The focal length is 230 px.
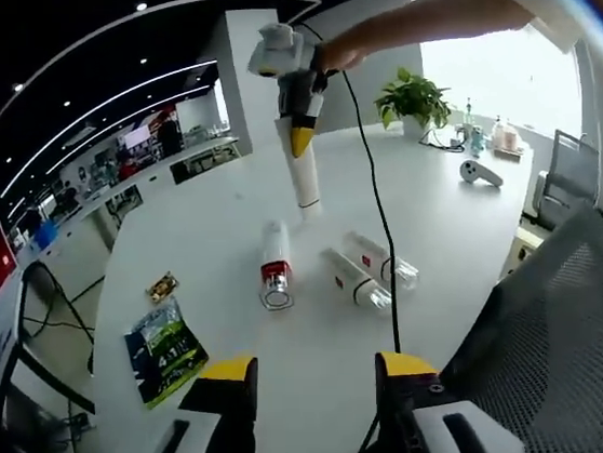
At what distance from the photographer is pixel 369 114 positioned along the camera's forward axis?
2.577 meters

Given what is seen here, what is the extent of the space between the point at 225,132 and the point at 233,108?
200.1cm

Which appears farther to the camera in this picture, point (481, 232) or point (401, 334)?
point (481, 232)

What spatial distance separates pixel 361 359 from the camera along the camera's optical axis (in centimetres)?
19.0

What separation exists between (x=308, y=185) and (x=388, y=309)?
0.227 metres

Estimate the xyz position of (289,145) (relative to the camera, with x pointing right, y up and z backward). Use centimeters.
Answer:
(-1.9, 12.2, -32.9)

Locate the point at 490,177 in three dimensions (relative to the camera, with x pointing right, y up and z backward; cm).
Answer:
(49.8, 14.9, -44.8)

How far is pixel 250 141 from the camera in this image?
261.5 centimetres

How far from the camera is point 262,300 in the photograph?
10.81 inches

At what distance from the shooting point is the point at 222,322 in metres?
0.259

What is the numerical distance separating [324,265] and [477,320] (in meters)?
0.218

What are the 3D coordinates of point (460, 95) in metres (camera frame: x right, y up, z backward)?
(1.558, 1.392, -1.606)

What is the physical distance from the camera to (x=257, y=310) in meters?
0.269

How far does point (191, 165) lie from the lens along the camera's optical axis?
3.535 m

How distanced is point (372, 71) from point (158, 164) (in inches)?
112.23

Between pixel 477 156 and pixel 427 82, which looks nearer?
pixel 477 156

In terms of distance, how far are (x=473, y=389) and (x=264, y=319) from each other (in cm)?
24.7

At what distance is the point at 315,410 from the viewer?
0.153m

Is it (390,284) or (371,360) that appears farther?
(390,284)

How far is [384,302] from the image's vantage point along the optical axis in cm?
22.7

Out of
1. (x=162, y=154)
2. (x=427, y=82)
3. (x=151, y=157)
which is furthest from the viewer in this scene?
(x=151, y=157)

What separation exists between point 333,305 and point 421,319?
10.6 centimetres

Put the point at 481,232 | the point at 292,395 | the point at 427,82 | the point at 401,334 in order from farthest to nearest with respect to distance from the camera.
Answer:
the point at 427,82
the point at 481,232
the point at 401,334
the point at 292,395
